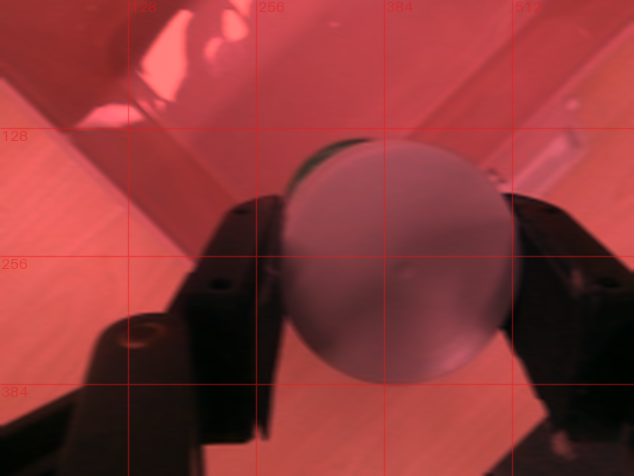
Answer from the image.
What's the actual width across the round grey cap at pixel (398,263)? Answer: 4.0 cm.
